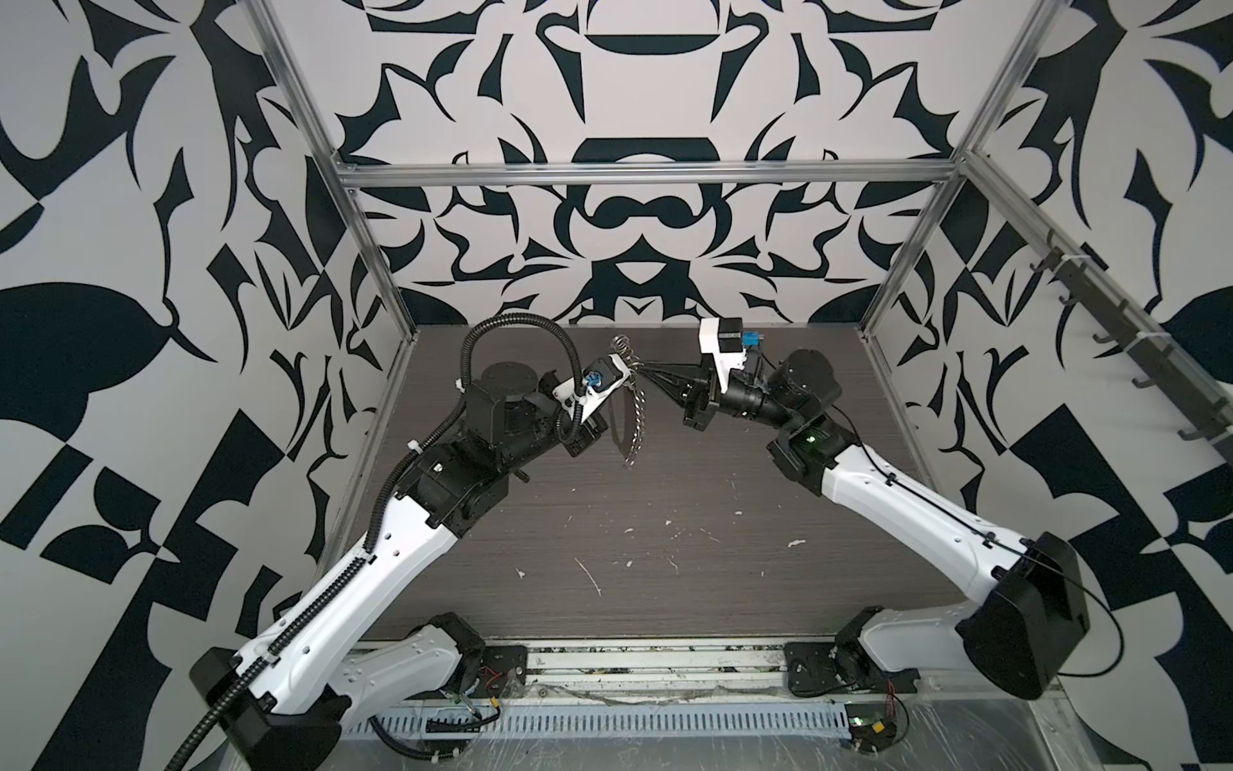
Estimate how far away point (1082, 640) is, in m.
0.45
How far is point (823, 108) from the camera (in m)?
0.88
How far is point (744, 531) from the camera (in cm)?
90.7
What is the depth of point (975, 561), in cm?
43.8
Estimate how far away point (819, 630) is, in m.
0.80
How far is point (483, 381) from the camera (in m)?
0.48
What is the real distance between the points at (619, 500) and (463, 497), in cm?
52.2
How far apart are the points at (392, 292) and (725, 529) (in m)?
0.91
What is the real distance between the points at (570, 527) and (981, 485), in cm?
76.8
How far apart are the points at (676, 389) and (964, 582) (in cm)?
35.1
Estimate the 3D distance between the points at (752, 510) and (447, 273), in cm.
85.3
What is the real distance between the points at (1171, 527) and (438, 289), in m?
1.32
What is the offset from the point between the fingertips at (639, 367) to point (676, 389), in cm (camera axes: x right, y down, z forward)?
4.8, 2.9, 1.3
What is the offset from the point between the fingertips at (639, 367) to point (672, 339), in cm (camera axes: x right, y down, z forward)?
3.2, -2.9, -8.3
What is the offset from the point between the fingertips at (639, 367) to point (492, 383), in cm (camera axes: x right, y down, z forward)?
-15.2, 1.9, -13.9
